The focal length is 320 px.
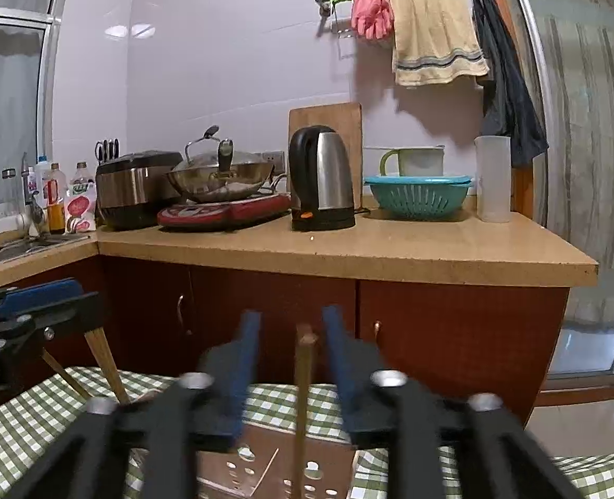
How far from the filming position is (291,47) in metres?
1.010

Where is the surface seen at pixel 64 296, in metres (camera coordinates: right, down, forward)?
(-0.147, 0.030, 0.153)

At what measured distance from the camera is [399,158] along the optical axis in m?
0.807

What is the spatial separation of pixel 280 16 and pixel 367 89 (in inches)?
18.46

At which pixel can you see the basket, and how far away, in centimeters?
(267, 478), 20.0 centimeters

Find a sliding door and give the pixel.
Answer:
(602, 148)

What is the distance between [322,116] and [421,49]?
0.406m

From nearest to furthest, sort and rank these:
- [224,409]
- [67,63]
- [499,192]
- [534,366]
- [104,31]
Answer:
[224,409] → [534,366] → [499,192] → [67,63] → [104,31]

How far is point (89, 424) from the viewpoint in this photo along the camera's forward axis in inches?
2.32

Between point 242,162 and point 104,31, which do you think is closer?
point 242,162

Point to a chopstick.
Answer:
(302,410)

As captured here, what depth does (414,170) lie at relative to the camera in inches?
31.21

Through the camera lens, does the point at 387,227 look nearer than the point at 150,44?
Yes

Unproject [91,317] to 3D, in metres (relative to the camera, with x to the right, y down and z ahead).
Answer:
(-0.110, 0.036, 0.136)

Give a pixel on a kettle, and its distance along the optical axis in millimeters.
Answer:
(322, 180), 677 millimeters

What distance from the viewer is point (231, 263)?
593 mm

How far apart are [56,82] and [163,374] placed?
1.337 m

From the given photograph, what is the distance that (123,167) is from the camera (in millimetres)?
843

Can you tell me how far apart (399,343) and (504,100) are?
74.2 centimetres

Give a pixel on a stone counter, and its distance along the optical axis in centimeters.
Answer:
(393, 248), 53.2 centimeters

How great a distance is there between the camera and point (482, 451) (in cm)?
5.5

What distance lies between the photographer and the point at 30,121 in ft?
3.315
